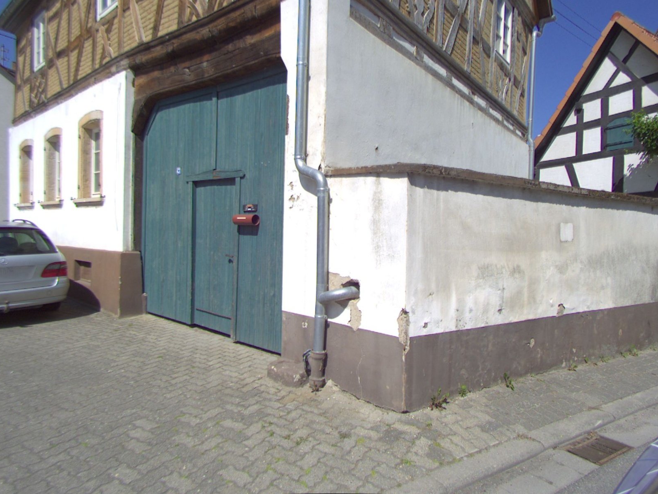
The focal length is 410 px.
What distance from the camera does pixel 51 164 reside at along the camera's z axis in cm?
919

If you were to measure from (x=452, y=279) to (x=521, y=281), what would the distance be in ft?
3.06

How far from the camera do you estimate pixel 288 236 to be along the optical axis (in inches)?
167

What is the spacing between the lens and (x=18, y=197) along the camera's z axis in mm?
10557

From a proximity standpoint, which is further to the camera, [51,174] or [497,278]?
[51,174]

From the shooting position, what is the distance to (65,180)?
8336 mm

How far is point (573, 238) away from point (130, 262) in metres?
6.26

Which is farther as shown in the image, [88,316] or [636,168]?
[636,168]

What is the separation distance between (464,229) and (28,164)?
1115cm

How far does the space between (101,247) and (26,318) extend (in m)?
1.52

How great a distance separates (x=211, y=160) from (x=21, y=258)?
3070 mm

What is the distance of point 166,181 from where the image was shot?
6351 millimetres

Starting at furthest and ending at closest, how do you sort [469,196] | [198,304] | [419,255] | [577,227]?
[198,304] → [577,227] → [469,196] → [419,255]

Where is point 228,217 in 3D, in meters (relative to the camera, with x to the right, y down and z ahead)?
(-1.32, -0.38, 5.39)

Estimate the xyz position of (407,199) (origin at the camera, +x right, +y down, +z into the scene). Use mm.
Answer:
(641, -376, 3296)

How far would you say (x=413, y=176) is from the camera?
3.31 meters

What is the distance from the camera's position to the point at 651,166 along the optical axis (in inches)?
335

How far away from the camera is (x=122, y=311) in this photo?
6484mm

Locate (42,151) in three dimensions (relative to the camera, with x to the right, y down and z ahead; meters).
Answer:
(-6.41, -2.06, 9.24)

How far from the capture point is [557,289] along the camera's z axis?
432 centimetres

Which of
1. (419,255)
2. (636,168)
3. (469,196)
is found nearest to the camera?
(419,255)

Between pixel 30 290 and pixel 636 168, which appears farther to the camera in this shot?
pixel 636 168

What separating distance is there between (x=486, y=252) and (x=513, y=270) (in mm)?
382
